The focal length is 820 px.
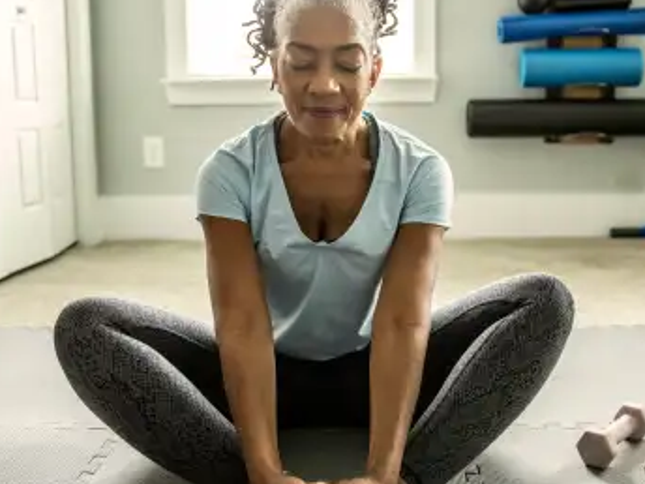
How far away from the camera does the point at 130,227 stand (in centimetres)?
335

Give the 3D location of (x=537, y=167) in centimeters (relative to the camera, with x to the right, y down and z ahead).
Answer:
(86, -30, 325)

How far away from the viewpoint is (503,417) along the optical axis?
3.43ft

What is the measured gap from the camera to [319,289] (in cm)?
114

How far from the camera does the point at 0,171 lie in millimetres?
2606

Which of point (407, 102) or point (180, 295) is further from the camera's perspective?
point (407, 102)

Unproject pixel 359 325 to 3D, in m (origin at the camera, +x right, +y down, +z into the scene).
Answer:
(0.05, 0.12, 1.19)

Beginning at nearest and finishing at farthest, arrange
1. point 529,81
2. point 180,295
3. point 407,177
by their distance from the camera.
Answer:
1. point 407,177
2. point 180,295
3. point 529,81

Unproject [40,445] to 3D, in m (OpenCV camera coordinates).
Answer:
(-0.45, 0.33, 1.36)

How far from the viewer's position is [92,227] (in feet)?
10.7

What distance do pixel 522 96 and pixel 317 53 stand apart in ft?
7.72

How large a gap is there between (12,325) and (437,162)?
4.52ft

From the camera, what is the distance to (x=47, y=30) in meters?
2.94

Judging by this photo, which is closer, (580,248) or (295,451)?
(295,451)

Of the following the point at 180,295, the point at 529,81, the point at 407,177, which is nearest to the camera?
the point at 407,177

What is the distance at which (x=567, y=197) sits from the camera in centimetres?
326

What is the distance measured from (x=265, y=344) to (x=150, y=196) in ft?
7.82

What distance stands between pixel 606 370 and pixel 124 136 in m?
2.24

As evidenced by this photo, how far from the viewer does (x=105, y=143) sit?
3.32 m

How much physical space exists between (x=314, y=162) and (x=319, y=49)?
18cm

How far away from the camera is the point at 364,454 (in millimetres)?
1258

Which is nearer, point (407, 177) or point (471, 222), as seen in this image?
point (407, 177)

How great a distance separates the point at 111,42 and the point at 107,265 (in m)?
0.96
